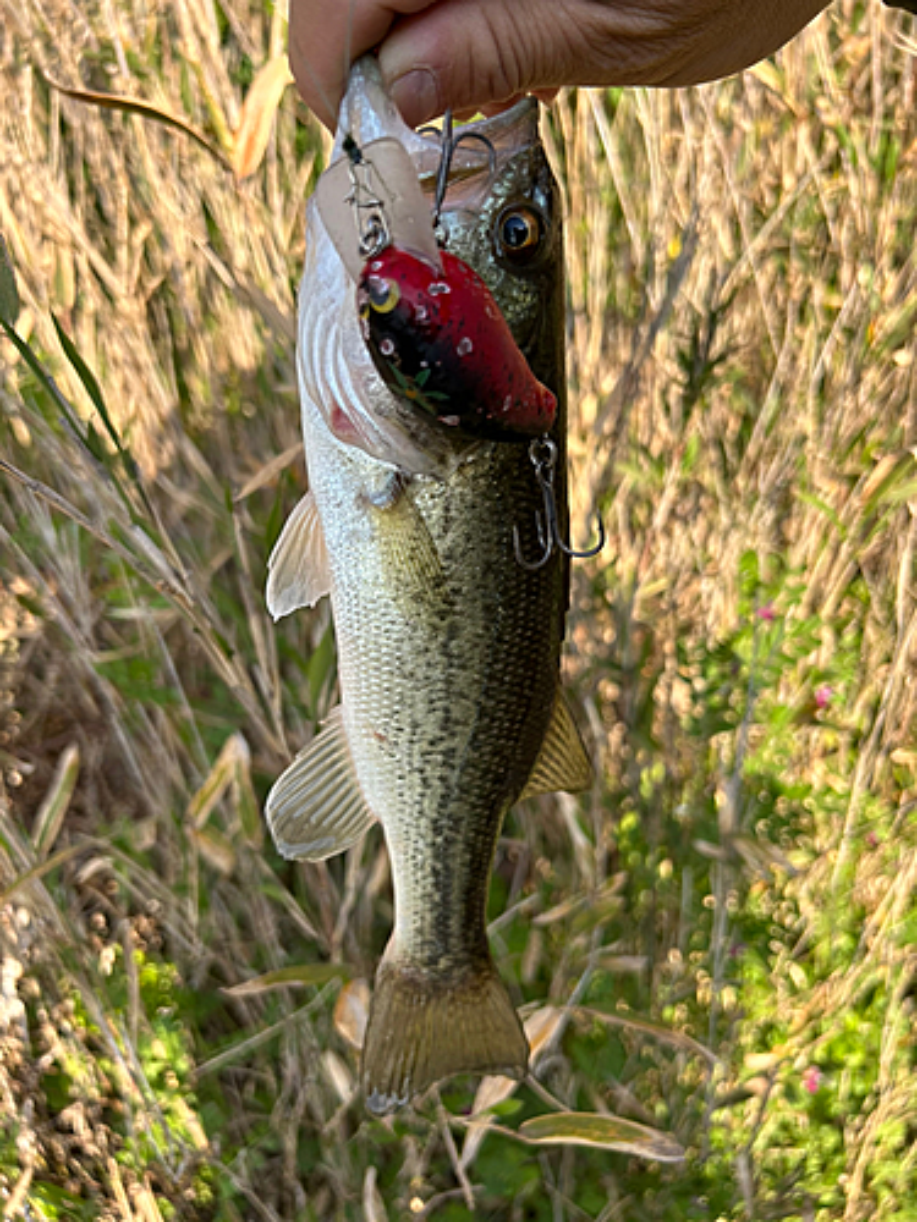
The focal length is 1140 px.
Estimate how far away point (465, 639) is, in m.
0.36
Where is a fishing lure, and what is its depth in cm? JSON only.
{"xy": [429, 299], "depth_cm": 25.6}
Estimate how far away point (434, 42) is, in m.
0.32
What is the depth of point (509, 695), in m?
0.38
